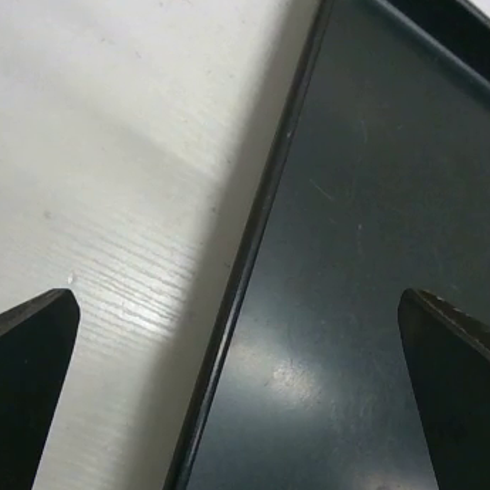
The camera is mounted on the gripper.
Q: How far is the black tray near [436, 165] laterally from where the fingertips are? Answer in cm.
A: 10.7 centimetres to the right
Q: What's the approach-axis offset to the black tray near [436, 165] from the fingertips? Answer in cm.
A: 14.8 centimetres
